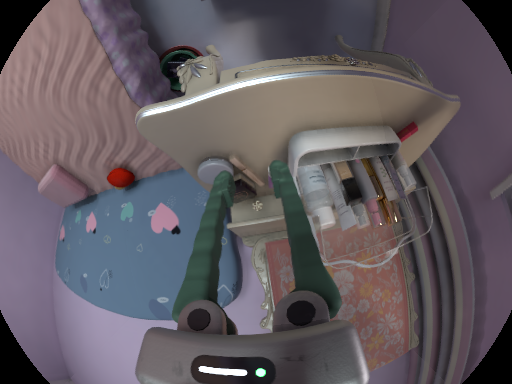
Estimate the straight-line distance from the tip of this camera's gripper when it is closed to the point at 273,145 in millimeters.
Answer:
170

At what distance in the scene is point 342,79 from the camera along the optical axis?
0.20 metres

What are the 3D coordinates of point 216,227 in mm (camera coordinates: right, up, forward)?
(-24, -22, 101)

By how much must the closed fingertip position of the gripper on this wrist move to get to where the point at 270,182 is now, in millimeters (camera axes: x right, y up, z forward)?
(39, 8, 236)

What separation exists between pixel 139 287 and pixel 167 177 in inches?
22.71

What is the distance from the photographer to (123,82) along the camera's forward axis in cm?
36.7

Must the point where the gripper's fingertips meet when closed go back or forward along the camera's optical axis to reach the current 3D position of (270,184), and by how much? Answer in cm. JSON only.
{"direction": "forward", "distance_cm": 25.1}

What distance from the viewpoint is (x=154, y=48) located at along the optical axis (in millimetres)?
545

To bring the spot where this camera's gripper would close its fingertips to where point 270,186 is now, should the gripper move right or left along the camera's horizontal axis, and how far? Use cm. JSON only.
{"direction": "right", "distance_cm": 4.2}

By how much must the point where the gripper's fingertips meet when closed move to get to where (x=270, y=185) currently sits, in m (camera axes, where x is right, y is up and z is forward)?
(0.041, 0.002, 0.260)

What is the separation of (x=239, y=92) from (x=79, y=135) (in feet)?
2.79

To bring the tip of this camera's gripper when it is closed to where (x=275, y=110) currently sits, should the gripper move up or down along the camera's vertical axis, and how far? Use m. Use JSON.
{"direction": "up", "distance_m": 0.115}

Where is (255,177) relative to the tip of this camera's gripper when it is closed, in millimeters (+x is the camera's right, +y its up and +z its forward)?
(3, 18, 216)

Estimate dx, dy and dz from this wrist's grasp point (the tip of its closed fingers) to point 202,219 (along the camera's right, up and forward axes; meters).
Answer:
(-0.031, -0.033, -0.066)

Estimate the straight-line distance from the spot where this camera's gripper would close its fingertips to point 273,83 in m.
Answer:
0.14

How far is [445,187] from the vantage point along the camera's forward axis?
13.85 inches

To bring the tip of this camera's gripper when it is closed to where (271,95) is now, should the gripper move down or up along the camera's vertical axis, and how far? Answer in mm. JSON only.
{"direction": "up", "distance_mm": 127}

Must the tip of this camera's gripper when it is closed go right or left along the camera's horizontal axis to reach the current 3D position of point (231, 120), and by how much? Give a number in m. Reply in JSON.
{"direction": "left", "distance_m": 0.035}

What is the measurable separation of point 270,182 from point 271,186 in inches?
1.34

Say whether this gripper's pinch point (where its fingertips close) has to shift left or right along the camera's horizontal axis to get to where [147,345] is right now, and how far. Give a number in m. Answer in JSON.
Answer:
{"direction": "left", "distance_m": 0.025}
